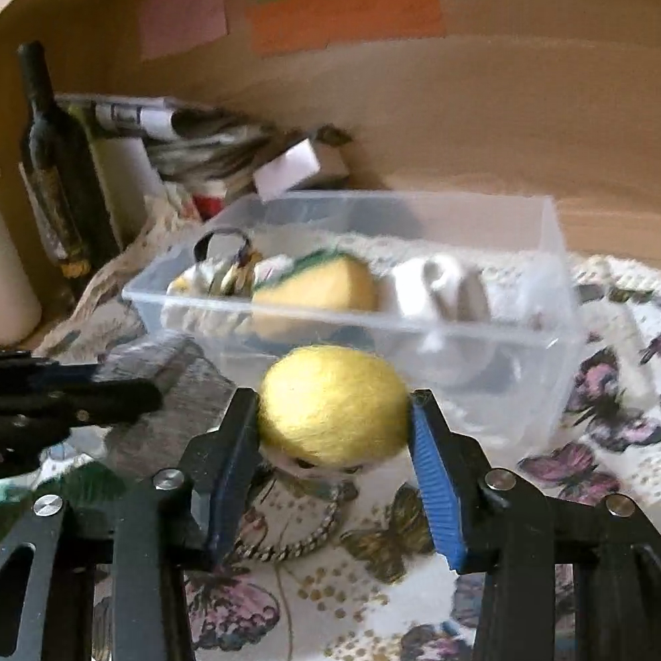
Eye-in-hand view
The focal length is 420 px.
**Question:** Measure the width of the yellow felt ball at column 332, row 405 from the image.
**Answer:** 4.0cm

